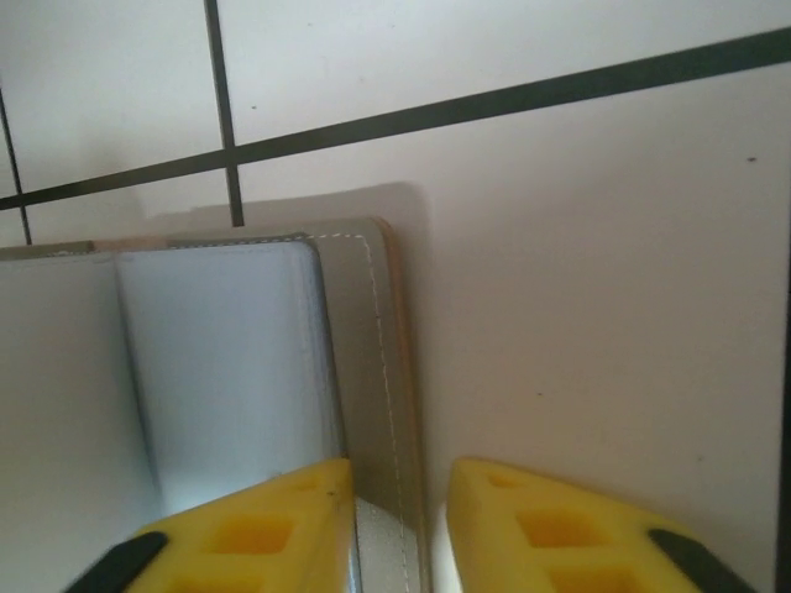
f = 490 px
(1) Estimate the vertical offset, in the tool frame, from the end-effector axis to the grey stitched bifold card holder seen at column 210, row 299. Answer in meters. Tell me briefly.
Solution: You'd move 0.027 m up.
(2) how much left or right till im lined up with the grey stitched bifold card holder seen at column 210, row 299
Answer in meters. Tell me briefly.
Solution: From here, 0.041 m to the left.
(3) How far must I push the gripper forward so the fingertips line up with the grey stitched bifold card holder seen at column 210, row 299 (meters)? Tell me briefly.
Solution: About 0.023 m, forward only.
